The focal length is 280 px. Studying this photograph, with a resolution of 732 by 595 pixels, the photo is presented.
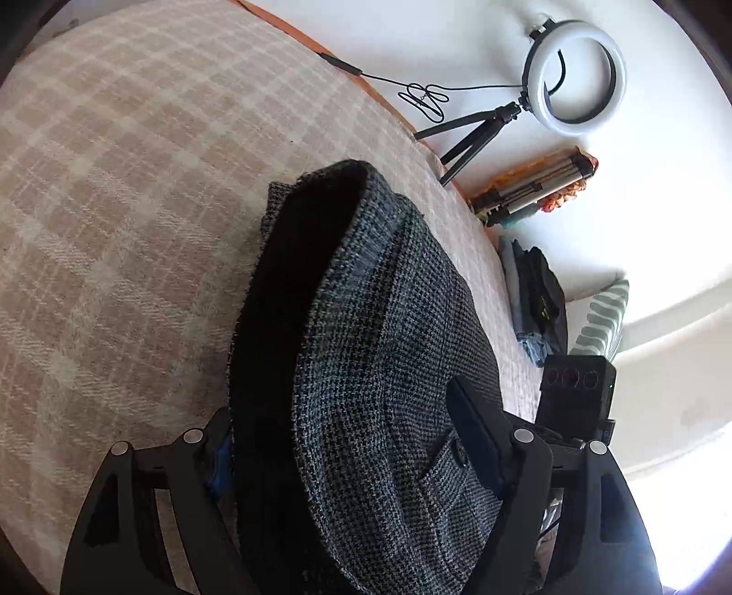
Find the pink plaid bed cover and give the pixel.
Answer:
(115, 206)

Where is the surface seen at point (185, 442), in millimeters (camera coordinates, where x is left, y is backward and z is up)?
(55, -67, -43)

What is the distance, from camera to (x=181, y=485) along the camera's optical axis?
5.1 cm

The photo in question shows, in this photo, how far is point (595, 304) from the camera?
2.332ft

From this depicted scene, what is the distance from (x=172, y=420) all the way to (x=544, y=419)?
26.6cm

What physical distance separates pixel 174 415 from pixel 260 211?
11.1 centimetres

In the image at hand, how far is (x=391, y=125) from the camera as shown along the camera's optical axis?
0.34 meters

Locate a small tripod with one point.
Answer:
(574, 76)

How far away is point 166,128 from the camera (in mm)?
105

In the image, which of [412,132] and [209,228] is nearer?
[209,228]

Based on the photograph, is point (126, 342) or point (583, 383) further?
point (583, 383)

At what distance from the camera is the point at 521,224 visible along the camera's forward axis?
0.61 m

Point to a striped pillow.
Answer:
[604,316]

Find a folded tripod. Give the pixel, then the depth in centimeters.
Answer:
(535,188), 45.8 centimeters

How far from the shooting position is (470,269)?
0.38 meters

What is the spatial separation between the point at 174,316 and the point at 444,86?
522 mm

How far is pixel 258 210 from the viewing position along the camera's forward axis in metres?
0.14

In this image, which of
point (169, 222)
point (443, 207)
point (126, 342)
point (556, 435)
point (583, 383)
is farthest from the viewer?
point (443, 207)

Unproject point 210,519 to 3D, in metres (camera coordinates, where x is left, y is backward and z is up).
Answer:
(0.035, -0.044, -0.050)

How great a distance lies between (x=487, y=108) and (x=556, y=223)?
37.0 centimetres

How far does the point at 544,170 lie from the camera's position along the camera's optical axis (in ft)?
1.44
